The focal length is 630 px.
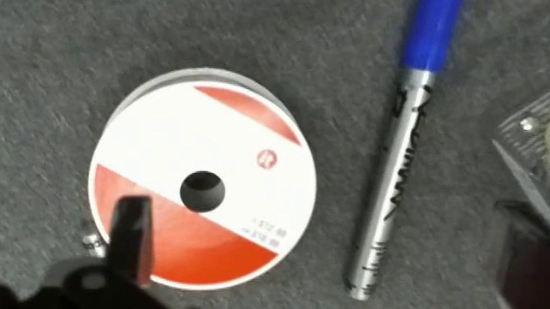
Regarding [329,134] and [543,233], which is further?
[329,134]

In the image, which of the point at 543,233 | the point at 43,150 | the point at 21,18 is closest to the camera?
the point at 543,233

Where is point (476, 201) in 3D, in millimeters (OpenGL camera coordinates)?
(101, -24, -329)

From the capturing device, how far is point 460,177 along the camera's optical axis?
0.323 meters

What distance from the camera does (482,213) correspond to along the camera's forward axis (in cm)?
33.2

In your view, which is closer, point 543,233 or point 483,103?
point 543,233

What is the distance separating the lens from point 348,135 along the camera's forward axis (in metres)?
0.307

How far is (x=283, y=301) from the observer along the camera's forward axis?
338 millimetres

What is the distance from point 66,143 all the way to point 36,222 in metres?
0.046

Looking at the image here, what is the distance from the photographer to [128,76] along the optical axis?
0.282 m

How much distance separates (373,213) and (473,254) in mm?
67

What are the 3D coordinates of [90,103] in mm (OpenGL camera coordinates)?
(-86, 24, -285)

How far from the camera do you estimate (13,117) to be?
0.282m

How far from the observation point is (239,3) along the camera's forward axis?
0.277m

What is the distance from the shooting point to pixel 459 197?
12.88 inches

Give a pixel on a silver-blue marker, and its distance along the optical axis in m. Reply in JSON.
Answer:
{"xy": [398, 160], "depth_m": 0.299}

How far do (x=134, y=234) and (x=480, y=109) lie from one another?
22.3cm

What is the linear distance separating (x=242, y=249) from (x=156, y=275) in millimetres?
43
